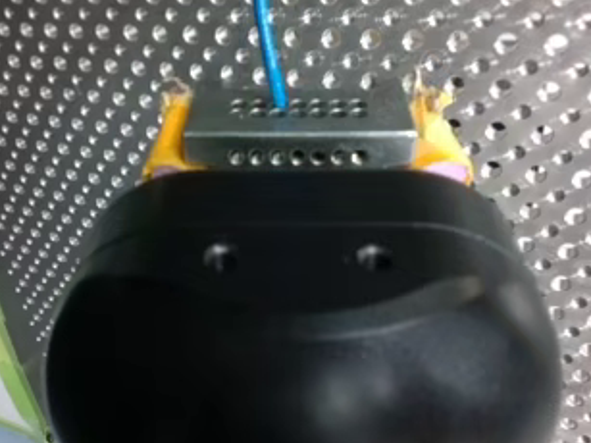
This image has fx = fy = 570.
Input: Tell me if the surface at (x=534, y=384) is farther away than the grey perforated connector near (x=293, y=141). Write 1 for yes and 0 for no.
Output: 0
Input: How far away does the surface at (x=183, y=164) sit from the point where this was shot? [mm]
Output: 120 millimeters.
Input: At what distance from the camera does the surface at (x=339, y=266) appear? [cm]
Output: 7 centimeters.
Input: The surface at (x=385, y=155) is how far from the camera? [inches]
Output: 5 inches.
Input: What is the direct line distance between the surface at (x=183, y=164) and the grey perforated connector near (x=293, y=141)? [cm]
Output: 2 centimeters.
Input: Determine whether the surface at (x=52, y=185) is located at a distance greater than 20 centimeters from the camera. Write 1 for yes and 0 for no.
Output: 1
